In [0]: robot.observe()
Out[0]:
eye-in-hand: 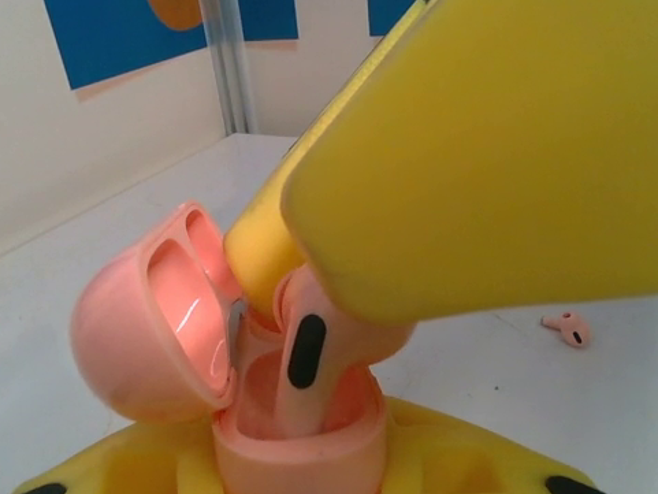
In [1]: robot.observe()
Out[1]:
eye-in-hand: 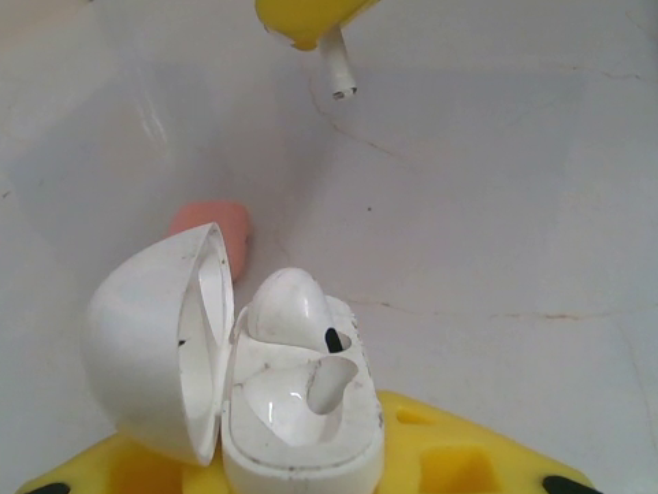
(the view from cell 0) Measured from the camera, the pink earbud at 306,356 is 61 mm away.
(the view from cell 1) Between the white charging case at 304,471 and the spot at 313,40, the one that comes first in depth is the white charging case at 304,471.
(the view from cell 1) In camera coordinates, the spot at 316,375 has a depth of 73 mm.
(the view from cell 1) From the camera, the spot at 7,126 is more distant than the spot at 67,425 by 217 mm.
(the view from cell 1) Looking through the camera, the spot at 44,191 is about 362 mm away.
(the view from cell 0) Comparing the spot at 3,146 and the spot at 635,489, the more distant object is the spot at 3,146.
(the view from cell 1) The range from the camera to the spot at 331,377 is 73 mm.
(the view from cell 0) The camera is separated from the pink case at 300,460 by 57 mm.
